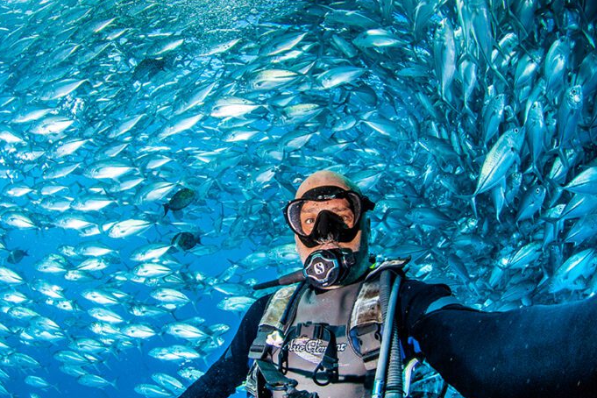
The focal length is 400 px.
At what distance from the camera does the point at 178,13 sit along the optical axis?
29.1 ft

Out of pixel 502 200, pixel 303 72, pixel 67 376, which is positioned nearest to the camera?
pixel 502 200

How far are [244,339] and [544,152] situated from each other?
11.0 ft

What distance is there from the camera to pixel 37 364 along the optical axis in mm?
10055

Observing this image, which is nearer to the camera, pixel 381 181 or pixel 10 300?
pixel 381 181

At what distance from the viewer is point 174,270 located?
7.03 meters

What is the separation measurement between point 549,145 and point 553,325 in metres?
3.78

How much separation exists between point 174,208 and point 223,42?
273 centimetres

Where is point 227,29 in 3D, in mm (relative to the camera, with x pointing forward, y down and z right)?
(8938, -3732, -1569)

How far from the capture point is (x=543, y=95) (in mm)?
3787

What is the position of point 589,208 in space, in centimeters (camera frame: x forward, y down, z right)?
(384, 9, 271)

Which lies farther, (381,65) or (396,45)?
(381,65)

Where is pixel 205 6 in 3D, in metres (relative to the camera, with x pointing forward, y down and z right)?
(8.71, -4.13, -2.00)

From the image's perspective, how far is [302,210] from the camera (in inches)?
84.3

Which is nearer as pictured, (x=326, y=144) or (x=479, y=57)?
(x=479, y=57)

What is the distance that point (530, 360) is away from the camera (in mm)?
958

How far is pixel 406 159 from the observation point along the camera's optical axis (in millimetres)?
7315

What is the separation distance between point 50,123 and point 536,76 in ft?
23.4

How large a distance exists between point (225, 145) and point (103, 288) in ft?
14.5

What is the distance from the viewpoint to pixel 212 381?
224 centimetres

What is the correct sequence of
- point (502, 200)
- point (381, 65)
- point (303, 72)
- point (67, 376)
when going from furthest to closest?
point (67, 376), point (381, 65), point (303, 72), point (502, 200)

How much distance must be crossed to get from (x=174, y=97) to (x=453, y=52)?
6.36 m

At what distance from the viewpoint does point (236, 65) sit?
8.60 m
